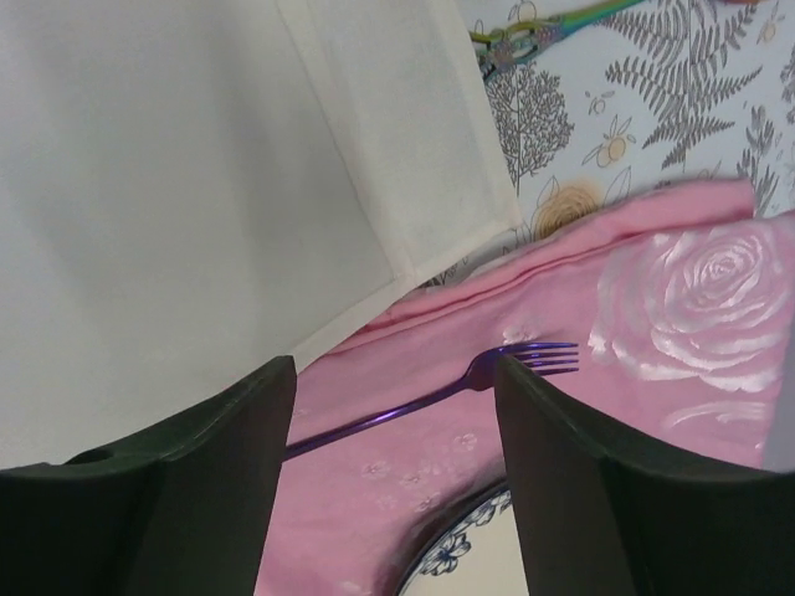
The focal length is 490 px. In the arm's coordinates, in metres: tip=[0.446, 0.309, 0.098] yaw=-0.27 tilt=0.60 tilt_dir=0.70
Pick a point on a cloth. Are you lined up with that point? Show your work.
Cloth: at (668, 286)
Where the gripper would land if it went straight down: (332, 284)
Gap right in the image ≈ 0.182 m
Gap up in the image ≈ -0.018 m
Image right, in the arm's axes = (cos(yaw), sin(yaw)) = (cos(-0.27), sin(-0.27)) = (0.964, -0.267)
Image up, in the arm's axes = (-sin(yaw), cos(yaw)) = (0.267, 0.964)
Move = gap right * image right + gap up * image up = 0.182 * (0.964, -0.267) + (-0.018) * (0.267, 0.964) = (0.171, -0.066) m
New position = tip + move = (0.446, 0.309) + (0.171, -0.066) = (0.617, 0.243) m
Distance to move = sqrt(0.171^2 + (-0.066)^2) = 0.183 m
Lined up (within 0.02 m)? 0.183 >= 0.02, so no
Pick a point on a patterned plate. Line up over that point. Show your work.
Patterned plate: at (473, 559)
Where the gripper would land if it went straight down: (332, 284)
Gap right in the image ≈ 0.084 m
Gap up in the image ≈ -0.202 m
Image right, in the arm's axes = (cos(yaw), sin(yaw)) = (cos(-0.27), sin(-0.27)) = (0.964, -0.267)
Image up, in the arm's axes = (-sin(yaw), cos(yaw)) = (0.267, 0.964)
Move = gap right * image right + gap up * image up = 0.084 * (0.964, -0.267) + (-0.202) * (0.267, 0.964) = (0.027, -0.217) m
New position = tip + move = (0.446, 0.309) + (0.027, -0.217) = (0.473, 0.092) m
Distance to move = sqrt(0.027^2 + (-0.217)^2) = 0.219 m
Lined up to begin with (within 0.02 m)? 0.219 >= 0.02, so no
